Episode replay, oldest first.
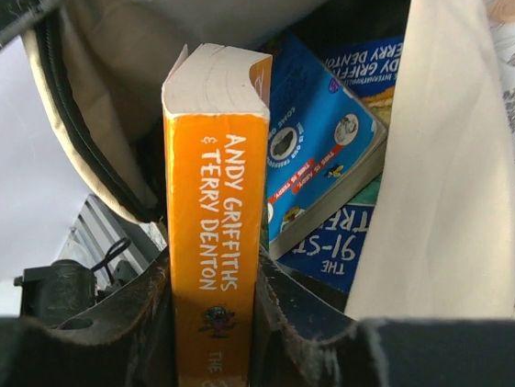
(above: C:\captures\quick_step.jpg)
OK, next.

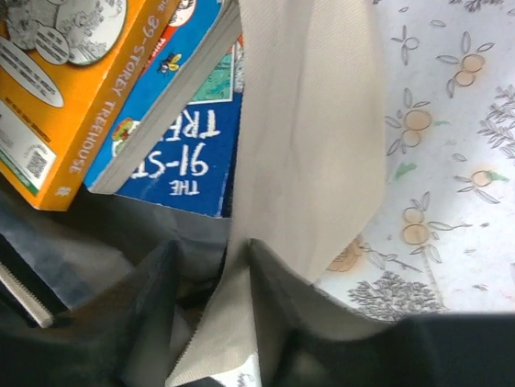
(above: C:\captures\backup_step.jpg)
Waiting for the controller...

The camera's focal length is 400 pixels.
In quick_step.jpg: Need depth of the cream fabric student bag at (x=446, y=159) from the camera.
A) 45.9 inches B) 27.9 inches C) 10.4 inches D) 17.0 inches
C
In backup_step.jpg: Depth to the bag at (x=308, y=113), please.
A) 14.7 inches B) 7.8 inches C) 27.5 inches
B
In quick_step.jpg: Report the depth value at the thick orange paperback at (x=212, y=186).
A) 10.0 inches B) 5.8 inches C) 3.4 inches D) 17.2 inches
C
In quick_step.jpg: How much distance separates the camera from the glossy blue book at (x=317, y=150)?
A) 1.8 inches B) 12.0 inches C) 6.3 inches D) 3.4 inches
B
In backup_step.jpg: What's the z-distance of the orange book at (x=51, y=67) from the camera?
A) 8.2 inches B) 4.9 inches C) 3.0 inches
A
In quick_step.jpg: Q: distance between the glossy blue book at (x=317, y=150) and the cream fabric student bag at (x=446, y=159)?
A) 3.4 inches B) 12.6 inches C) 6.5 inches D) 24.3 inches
A
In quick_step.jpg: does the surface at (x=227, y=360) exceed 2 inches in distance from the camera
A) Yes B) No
A
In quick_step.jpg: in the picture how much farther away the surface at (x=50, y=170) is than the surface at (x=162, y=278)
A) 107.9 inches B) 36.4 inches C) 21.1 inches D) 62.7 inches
C
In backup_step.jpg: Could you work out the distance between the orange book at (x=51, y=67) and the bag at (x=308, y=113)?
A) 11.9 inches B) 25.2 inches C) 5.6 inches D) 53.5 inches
C
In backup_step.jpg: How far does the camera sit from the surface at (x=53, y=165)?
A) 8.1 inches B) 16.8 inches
A
